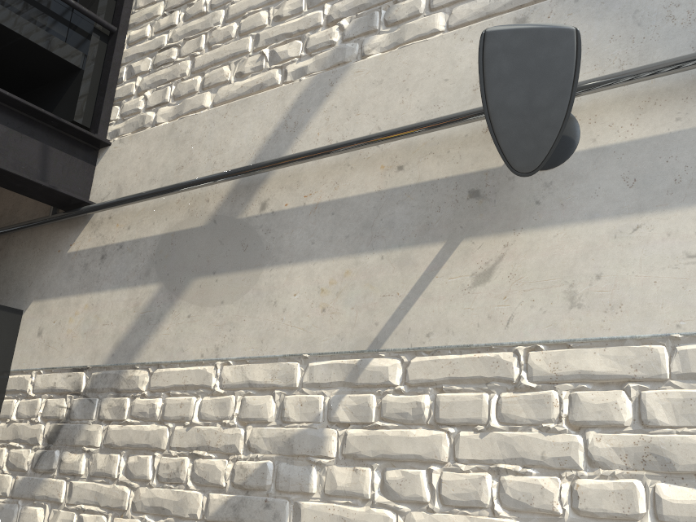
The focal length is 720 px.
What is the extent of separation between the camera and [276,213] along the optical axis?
191 centimetres

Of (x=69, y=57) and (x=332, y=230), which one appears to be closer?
(x=332, y=230)

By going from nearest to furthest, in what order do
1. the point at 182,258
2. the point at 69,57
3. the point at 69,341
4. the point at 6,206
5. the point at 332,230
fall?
the point at 332,230 → the point at 182,258 → the point at 69,341 → the point at 69,57 → the point at 6,206

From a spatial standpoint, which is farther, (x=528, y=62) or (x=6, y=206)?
(x=6, y=206)

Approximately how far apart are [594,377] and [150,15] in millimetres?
2020

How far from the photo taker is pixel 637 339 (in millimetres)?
1311

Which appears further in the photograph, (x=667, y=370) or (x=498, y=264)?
(x=498, y=264)

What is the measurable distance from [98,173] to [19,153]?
279mm

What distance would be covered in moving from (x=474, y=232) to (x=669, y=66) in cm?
50

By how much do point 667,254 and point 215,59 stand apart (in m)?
1.51

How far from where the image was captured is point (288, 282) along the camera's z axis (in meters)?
1.82

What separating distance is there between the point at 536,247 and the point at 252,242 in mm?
790

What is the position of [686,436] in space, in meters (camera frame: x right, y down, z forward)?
(0.56, 0.29, 1.22)

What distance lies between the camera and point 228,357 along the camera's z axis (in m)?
1.87

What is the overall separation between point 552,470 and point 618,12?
0.94 metres

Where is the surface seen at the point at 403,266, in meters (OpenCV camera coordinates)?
(0.13, 0.01, 1.64)

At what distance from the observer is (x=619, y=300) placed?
1.34 metres

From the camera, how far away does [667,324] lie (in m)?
1.28

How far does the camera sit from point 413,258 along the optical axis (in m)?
1.63

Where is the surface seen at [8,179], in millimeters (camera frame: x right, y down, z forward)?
(-1044, -250, 2196)

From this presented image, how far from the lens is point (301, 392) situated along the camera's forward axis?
1.71 meters

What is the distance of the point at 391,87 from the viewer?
1.80 metres

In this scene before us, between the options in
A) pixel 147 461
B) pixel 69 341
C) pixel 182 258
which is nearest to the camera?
pixel 147 461
